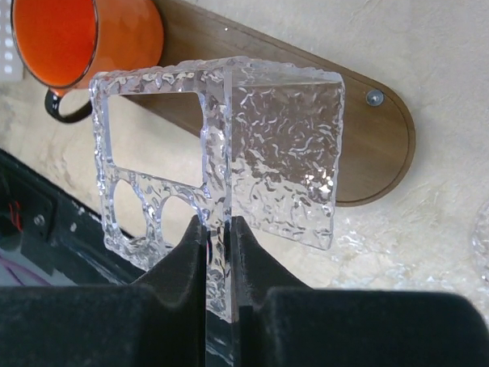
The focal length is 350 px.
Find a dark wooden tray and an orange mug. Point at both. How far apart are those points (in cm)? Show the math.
Dark wooden tray: at (204, 36), depth ≈ 29.4 cm
Orange mug: at (73, 34), depth ≈ 31.0 cm
Difference in the image plane ≈ 11.8 cm
Depth difference = 31.0 - 29.4 = 1.6 cm
Distance = √(difference in the image plane² + depth difference²) = √(11.8² + 1.6²) = 11.9 cm
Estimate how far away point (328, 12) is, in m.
0.274
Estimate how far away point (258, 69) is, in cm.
12.6
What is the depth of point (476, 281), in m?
0.275
